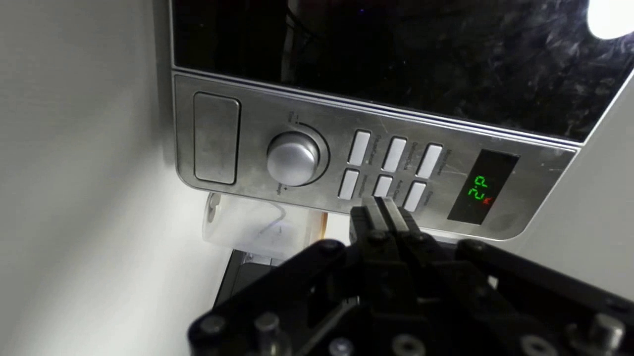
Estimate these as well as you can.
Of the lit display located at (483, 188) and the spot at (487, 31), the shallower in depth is the spot at (487, 31).
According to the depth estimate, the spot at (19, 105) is 0.123 m from the camera.
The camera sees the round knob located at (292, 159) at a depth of 0.212 m.
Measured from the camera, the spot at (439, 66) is 0.191 m away.
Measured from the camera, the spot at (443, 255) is 0.118 m away.
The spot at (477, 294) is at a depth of 0.091 m.
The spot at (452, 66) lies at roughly 0.190 m from the camera.
